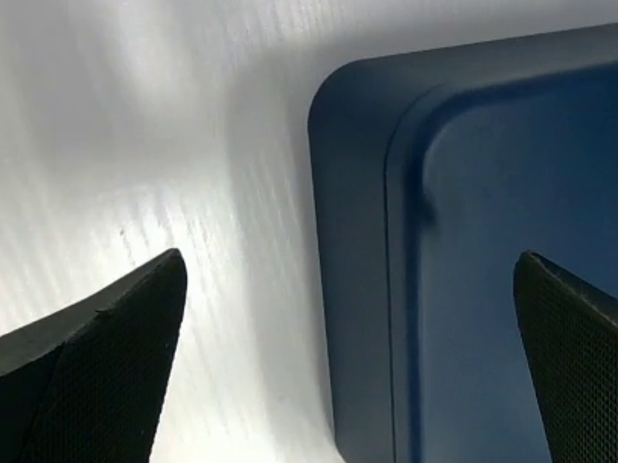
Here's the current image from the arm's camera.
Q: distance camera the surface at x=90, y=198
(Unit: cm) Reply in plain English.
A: The camera is separated from the surface at x=90, y=198 by 18.6cm.
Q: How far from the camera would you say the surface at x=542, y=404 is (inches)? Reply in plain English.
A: The surface at x=542, y=404 appears at a camera distance of 5.0in.
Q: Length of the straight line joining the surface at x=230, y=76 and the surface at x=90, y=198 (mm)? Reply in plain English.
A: As the crow flies, the surface at x=230, y=76 to the surface at x=90, y=198 is 57mm.
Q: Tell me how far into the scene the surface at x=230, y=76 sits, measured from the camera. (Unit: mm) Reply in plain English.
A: In this image, the depth of the surface at x=230, y=76 is roughly 189mm.
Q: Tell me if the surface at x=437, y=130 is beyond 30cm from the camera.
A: no
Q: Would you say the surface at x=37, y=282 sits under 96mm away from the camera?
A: no
